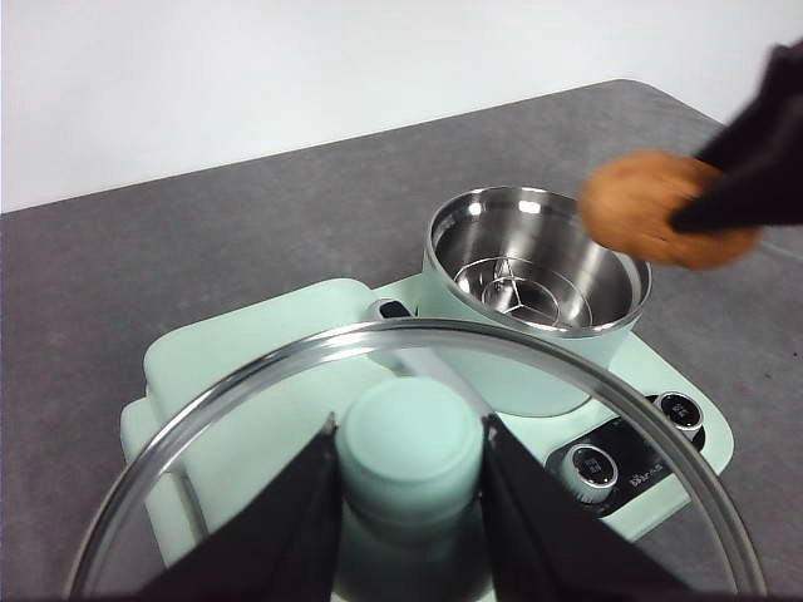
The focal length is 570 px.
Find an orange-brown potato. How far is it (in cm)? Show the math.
Location: (631, 195)
Opposite edges: (659, 262), (682, 156)
Apparent size = sqrt((682 - 659)^2 + (262 - 156)^2) = 108 px
True size: about 4.7 cm
Distance = focal length * true size / apparent size = 570 * 4.7 / 108 = 24.8 cm
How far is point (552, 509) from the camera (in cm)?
8.3
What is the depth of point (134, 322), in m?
0.492
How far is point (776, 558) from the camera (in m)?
0.403
